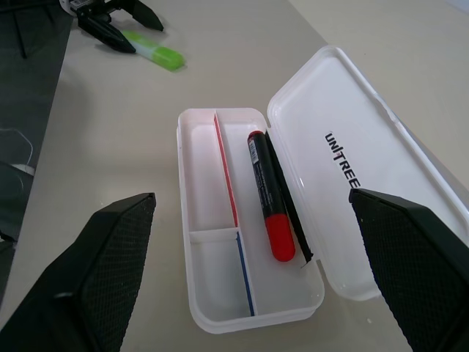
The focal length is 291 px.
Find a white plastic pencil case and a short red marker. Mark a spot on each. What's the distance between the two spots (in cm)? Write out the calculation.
White plastic pencil case: pixel (219, 220), depth ≈ 23.1 cm
Short red marker: pixel (268, 195), depth ≈ 23.1 cm
Offset in the image plane ≈ 4.4 cm
Depth offset = 23.1 - 23.1 = 0.0 cm
Straight-line distance = √(offset in the image plane² + depth offset²) = √(4.4² + 0.0²) = 4.4 cm
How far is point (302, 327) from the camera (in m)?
0.18
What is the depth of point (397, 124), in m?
0.16
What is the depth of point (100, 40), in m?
0.37
